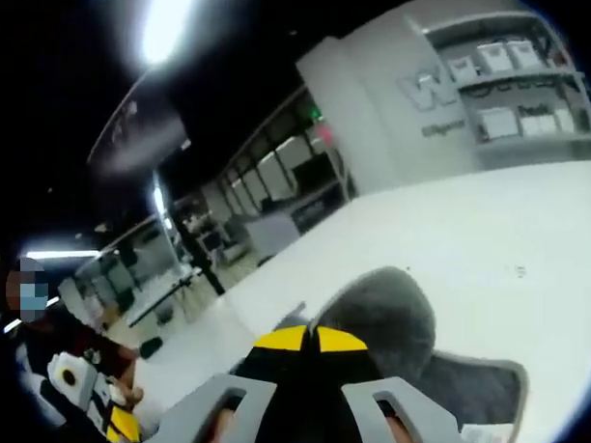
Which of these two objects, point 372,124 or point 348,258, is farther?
point 372,124

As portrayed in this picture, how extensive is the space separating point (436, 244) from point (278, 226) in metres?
2.098

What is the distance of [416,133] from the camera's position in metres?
1.907

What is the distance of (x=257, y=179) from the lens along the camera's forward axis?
16.245ft

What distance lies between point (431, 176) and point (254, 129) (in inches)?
145.82

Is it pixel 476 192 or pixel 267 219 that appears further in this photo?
pixel 267 219

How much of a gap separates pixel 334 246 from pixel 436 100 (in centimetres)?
226.0

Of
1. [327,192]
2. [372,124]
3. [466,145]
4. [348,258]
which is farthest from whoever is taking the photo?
[327,192]

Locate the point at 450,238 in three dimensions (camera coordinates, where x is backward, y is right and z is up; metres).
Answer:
(-0.318, 0.304, -0.029)

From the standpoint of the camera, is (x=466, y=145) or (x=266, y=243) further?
(x=266, y=243)

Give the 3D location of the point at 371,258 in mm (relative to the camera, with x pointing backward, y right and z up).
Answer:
(-415, 163, -78)

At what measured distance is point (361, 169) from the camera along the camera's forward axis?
8.097ft

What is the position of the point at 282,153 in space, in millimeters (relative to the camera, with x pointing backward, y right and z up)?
(-4189, -283, 1439)

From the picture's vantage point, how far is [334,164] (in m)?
2.606

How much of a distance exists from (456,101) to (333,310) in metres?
2.526

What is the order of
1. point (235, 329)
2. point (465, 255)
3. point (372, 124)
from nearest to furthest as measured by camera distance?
point (465, 255) < point (235, 329) < point (372, 124)

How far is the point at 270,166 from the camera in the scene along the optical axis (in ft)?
14.833

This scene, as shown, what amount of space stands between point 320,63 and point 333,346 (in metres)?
2.953

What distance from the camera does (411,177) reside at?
6.995 ft

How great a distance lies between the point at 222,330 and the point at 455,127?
2.580 meters

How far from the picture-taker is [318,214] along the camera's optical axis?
2.442 meters

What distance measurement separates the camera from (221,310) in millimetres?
500

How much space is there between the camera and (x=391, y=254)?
0.388 meters
